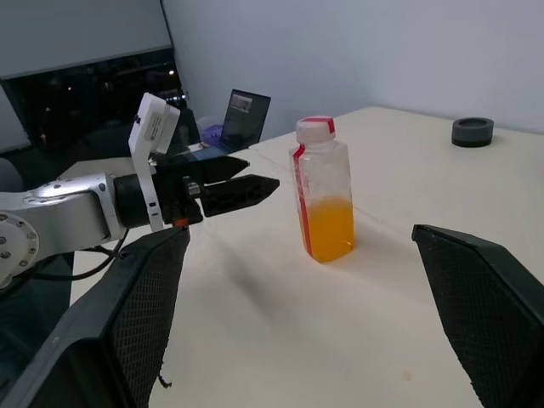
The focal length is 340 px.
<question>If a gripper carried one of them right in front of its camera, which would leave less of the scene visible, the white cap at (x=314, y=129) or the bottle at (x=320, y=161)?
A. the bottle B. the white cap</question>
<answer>A</answer>
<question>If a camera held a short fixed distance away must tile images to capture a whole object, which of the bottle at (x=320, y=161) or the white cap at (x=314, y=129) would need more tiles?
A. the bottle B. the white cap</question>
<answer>A</answer>
